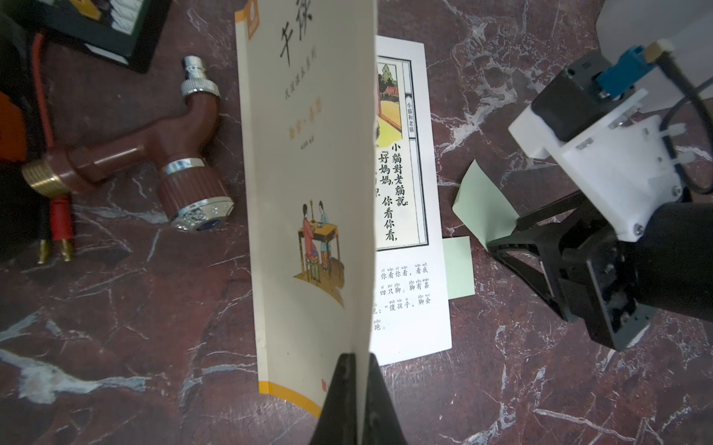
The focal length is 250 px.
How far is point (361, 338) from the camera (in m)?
0.09
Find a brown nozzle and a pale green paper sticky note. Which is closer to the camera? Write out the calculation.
Brown nozzle: at (169, 142), depth ≈ 15.3 cm
Pale green paper sticky note: at (456, 246), depth ≈ 23.1 cm
Comparison: 15.3 < 23.1
Answer: brown nozzle
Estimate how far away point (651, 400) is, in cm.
28.3
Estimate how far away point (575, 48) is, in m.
0.29
